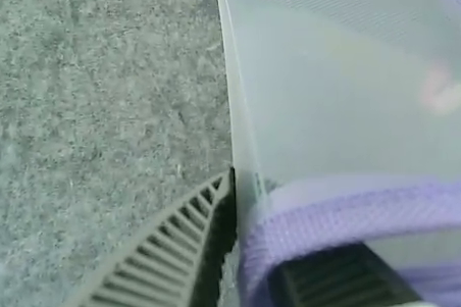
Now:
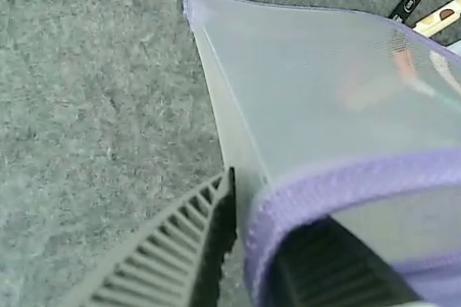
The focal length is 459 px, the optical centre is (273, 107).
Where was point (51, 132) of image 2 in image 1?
[117, 150]
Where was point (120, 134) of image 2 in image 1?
[190, 150]
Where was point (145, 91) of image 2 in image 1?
[213, 103]
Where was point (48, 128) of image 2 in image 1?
[114, 146]
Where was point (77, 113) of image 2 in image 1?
[143, 130]
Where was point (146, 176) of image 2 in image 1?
hidden
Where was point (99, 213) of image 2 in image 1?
hidden
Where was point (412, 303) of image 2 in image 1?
on the gripper
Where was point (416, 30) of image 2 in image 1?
out of view
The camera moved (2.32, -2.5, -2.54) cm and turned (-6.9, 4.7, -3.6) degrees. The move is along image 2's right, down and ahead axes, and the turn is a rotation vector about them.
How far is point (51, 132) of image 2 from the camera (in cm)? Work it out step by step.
Same point in image 1: (117, 150)
Lens distortion: small
Without the rotation = (117, 150) rotated by (6.9, -4.7, 3.6) degrees = (73, 84)
Disparity in y = 84 - 132 = -48 px
Pixels from centre = 84 - 107 = -23 px
Depth = (focal length * move down - pixels from centre * move ahead) / disparity = (459 * (-2.5) - (-23) * (-2.54)) / (-48) = (-1147.5 - 58.42) / (-48) = -1205.92 / (-48) = 25.1 cm
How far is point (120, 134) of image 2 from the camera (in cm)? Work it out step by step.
Same point in image 1: (190, 150)
Lens distortion: small
Without the rotation = (190, 150) rotated by (6.9, -4.7, 3.6) degrees = (150, 88)
Disparity in y = 88 - 134 = -46 px
Pixels from centre = 88 - 107 = -19 px
Depth = (focal length * move down - pixels from centre * move ahead) / disparity = (459 * (-2.5) - (-19) * (-2.54)) / (-46) = (-1147.5 - 48.26) / (-46) = -1195.76 / (-46) = 26.0 cm
